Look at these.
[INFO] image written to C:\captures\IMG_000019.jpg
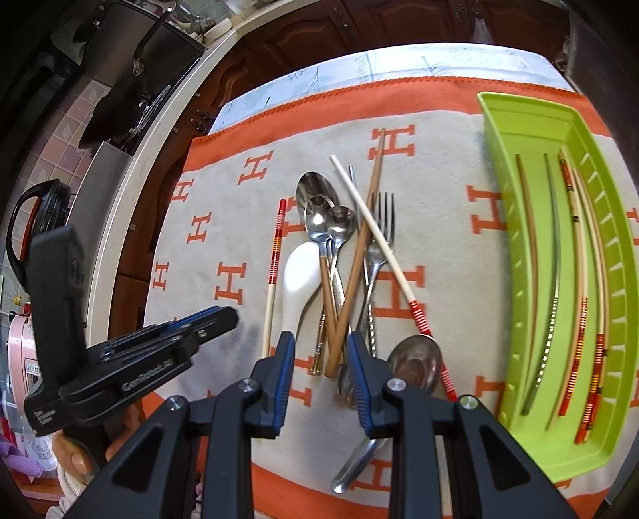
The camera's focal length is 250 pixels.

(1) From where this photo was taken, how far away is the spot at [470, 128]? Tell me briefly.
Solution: Around 167 millimetres.
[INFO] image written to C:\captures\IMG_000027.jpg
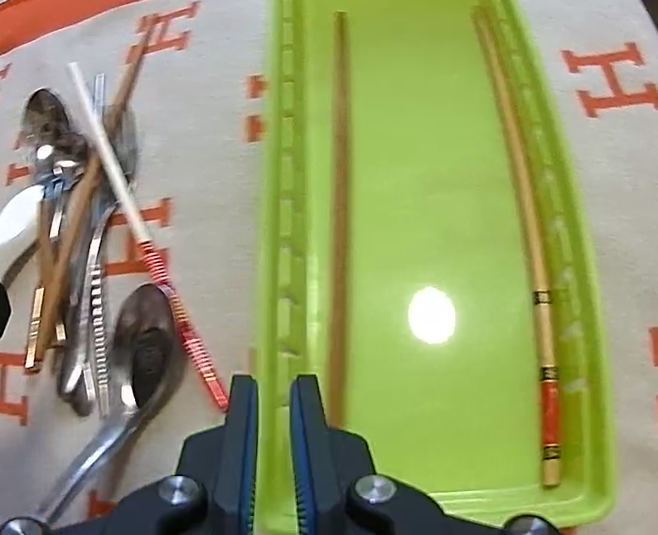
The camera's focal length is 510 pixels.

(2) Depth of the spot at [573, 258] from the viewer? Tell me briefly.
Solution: 163 millimetres from the camera.
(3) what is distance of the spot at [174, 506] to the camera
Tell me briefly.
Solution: Estimated at 72 millimetres.
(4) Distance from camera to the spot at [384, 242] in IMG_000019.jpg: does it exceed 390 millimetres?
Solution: no
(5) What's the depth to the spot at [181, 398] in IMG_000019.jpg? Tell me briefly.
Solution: About 65 millimetres.
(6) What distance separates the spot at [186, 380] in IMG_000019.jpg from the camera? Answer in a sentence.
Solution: It's roughly 244 millimetres from the lens.
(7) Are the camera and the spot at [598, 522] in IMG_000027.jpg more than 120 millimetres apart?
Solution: yes
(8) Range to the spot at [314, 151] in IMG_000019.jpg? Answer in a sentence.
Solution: I'd say 237 millimetres.
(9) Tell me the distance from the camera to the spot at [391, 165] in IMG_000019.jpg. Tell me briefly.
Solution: Roughly 194 millimetres.
